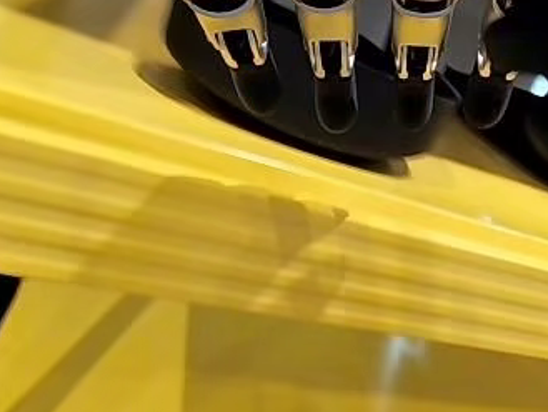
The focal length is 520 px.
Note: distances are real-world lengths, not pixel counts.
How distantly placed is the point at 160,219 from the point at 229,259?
2.6 cm

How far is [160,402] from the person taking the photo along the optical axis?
0.474m

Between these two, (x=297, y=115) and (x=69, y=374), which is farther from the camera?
(x=69, y=374)

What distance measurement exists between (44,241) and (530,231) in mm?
178

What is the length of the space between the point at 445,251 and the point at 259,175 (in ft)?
0.242

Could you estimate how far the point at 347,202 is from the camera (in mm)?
179

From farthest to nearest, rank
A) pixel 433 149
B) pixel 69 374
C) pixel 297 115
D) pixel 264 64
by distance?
pixel 69 374, pixel 433 149, pixel 297 115, pixel 264 64

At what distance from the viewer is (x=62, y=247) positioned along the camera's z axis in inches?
6.77

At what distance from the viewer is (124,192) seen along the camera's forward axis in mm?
166

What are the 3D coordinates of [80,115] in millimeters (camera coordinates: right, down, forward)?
(-54, -25, 163)

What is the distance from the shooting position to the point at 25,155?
0.520 feet

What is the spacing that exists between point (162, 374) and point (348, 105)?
39.6 centimetres

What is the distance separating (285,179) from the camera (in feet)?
0.572

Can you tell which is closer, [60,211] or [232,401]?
[60,211]

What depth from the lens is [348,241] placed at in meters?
0.180

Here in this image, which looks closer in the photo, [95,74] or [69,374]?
[95,74]

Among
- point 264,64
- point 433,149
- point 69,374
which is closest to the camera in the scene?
point 264,64

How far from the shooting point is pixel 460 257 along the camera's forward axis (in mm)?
187

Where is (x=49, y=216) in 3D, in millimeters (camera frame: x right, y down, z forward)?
(-65, 3, 167)

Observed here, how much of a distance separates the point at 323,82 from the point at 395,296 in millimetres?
83

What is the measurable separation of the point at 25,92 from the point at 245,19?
66 millimetres

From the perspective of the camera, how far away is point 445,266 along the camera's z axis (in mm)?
189

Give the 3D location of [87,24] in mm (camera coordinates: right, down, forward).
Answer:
(-83, -82, 261)
